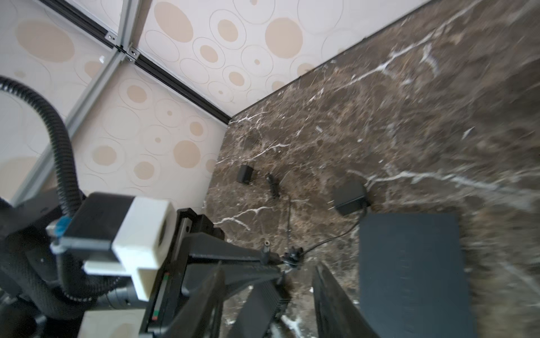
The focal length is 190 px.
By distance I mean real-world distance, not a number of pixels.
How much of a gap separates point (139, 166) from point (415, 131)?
75.3 cm

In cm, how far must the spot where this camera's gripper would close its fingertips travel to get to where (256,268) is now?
7.6

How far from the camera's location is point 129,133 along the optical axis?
2.074 feet

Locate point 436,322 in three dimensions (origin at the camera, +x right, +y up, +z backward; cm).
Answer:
(16.5, -14.3, -18.7)

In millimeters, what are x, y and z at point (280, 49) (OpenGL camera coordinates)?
(30, 317, -541)

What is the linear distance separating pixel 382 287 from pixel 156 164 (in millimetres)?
720

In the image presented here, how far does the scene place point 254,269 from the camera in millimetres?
162

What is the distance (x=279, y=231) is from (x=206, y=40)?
0.555 m

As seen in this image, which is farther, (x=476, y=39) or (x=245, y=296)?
(x=245, y=296)

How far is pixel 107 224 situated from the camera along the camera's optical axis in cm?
10.1

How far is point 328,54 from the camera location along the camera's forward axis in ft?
1.710

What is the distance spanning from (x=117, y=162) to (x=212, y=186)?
302 mm

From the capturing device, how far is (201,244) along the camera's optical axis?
0.172m

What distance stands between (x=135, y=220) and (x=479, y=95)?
39.4 cm

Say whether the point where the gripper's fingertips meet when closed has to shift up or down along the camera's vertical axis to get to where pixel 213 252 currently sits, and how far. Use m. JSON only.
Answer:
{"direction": "down", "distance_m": 0.020}

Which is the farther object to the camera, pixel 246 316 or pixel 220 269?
pixel 246 316

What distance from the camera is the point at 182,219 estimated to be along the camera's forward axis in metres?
0.195

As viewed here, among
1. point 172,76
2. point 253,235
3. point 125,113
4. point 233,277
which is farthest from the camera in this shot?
point 172,76

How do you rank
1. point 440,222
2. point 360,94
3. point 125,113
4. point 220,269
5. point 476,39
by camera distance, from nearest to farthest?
point 220,269
point 440,222
point 476,39
point 360,94
point 125,113

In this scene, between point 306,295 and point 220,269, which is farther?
point 306,295

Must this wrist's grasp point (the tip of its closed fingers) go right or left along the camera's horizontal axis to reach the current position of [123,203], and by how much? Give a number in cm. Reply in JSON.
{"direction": "left", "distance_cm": 8.4}

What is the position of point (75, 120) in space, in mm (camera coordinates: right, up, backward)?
(-544, 123, -528)

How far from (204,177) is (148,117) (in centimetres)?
28.8

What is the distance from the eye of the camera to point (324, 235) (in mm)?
325

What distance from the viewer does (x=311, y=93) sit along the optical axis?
494 millimetres

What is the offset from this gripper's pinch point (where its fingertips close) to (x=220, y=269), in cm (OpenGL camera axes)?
(-2.7, -0.3, -1.2)

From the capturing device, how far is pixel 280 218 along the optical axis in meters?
0.409
